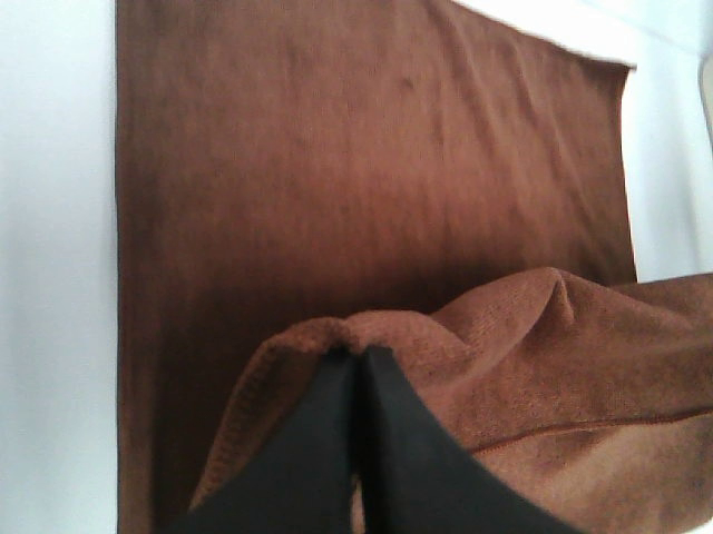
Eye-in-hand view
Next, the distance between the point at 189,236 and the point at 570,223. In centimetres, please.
25 cm

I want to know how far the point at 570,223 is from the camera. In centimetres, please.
35 cm

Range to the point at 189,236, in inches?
8 in

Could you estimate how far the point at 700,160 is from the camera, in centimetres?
47 cm

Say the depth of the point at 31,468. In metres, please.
0.18 m

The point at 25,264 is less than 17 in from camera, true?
Yes

